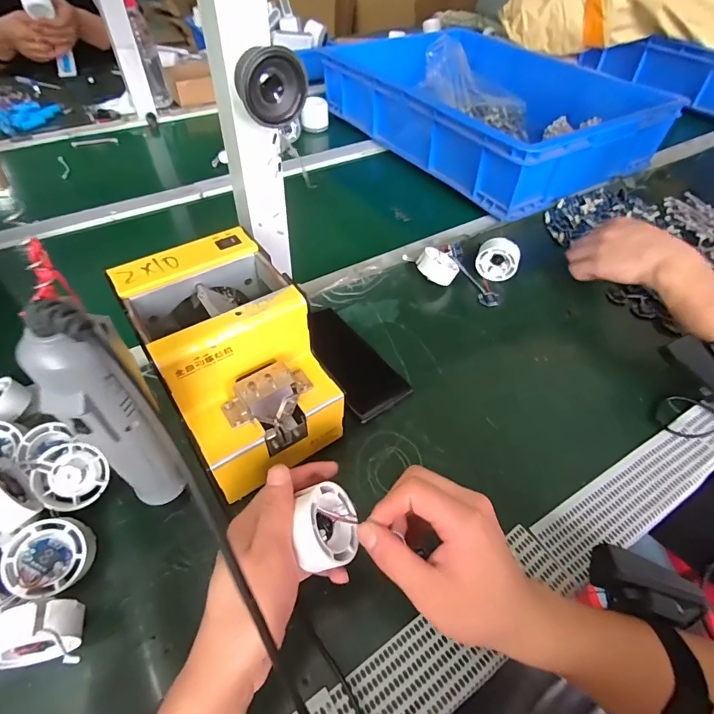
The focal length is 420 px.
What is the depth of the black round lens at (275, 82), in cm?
32.8
